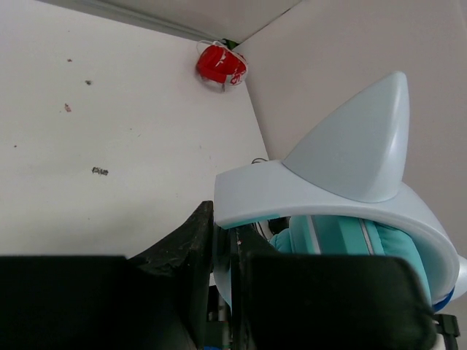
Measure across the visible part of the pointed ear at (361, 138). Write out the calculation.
True span ≈ 3.8 cm
Edges: (335, 110), (401, 180)
Span in the image = sqrt((401 - 335)^2 + (180 - 110)^2) = 96 px
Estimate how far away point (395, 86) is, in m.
0.10
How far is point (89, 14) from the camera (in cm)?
55.6
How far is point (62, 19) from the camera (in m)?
0.51
